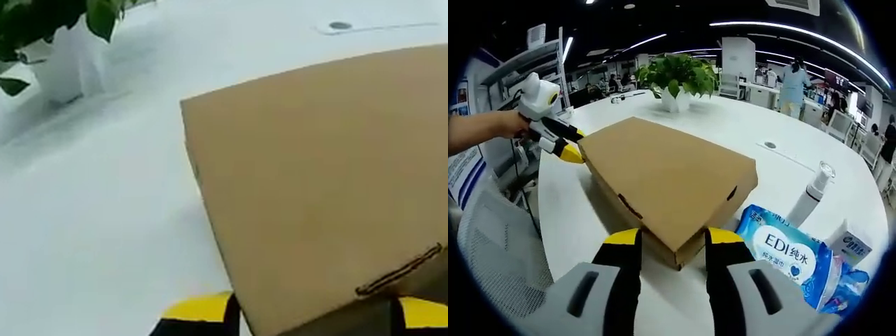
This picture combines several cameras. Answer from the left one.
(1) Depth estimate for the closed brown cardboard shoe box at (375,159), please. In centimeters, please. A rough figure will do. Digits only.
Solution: 12
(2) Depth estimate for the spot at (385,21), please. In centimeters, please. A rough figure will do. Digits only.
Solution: 46
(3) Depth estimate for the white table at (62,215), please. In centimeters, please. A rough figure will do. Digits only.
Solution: 29
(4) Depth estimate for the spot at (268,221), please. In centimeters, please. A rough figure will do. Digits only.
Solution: 12
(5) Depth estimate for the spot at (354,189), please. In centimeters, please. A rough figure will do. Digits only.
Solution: 12
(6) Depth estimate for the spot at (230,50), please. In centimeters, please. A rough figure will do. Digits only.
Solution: 46
